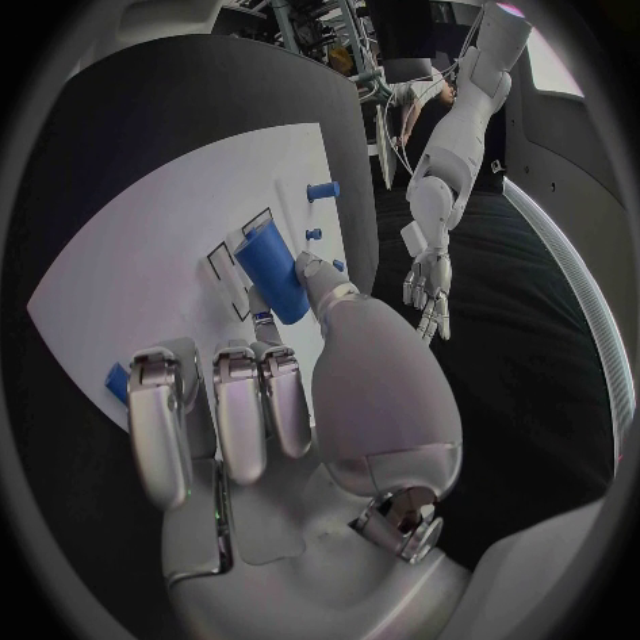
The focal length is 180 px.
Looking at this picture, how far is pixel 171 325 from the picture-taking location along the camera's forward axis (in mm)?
105

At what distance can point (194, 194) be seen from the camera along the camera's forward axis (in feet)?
0.357

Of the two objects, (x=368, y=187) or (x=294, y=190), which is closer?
(x=294, y=190)

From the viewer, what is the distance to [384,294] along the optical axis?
1.081 metres

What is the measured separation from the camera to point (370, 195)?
1.938 ft

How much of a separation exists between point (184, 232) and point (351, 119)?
524 millimetres

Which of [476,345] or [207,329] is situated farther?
[476,345]

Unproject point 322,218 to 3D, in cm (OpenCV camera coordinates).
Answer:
(0.5, -13.4, 28.2)

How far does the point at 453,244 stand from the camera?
4.082 ft

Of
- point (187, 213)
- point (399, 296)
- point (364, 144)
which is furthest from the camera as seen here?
point (399, 296)

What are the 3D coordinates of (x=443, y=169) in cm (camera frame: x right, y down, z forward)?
(21.6, -21.0, 23.5)

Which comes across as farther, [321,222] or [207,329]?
[321,222]

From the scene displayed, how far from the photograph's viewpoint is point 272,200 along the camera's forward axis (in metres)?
0.182

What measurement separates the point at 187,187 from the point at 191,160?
2.0 cm

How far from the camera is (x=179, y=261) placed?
0.351 feet

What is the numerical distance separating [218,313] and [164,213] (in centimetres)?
7.9

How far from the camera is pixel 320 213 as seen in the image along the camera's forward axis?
0.272 m

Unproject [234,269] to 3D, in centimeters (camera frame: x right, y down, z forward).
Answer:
(-7.5, -3.6, 14.8)

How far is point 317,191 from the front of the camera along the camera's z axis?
22.3 centimetres

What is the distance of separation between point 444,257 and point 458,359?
68.0cm

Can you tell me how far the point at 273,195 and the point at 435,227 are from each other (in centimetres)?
25.0

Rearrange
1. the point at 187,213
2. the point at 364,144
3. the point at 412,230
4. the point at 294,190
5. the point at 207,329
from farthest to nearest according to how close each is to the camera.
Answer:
1. the point at 364,144
2. the point at 412,230
3. the point at 294,190
4. the point at 207,329
5. the point at 187,213

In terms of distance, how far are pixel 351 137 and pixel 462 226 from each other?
65.83 inches
